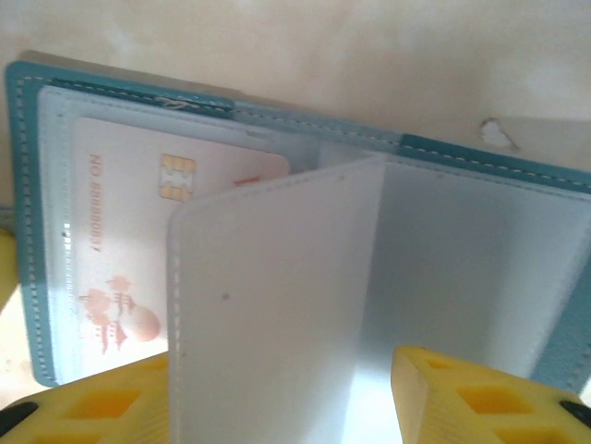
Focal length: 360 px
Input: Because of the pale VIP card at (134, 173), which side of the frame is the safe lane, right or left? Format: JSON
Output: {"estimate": "right"}
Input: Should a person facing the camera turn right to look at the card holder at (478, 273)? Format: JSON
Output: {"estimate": "no"}
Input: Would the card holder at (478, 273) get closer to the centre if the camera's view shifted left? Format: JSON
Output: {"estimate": "no"}
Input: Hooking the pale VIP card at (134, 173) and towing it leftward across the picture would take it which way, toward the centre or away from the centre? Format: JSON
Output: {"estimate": "away from the centre"}
